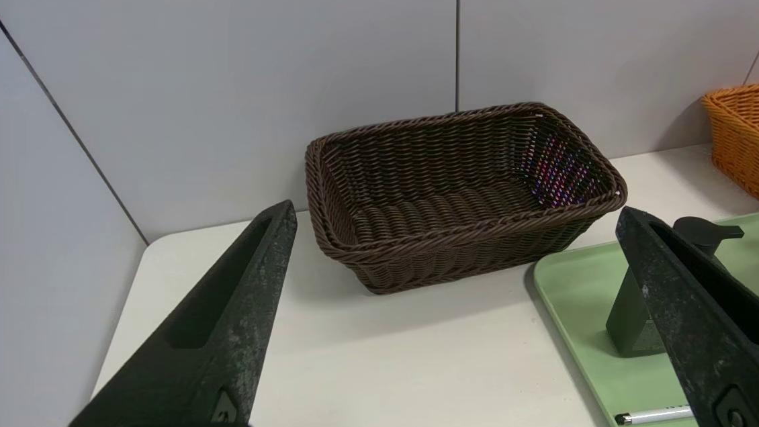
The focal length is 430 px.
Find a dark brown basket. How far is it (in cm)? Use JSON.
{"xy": [463, 193], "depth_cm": 55.3}
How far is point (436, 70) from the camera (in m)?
0.47
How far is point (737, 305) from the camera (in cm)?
8.6
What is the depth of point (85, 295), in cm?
40.9
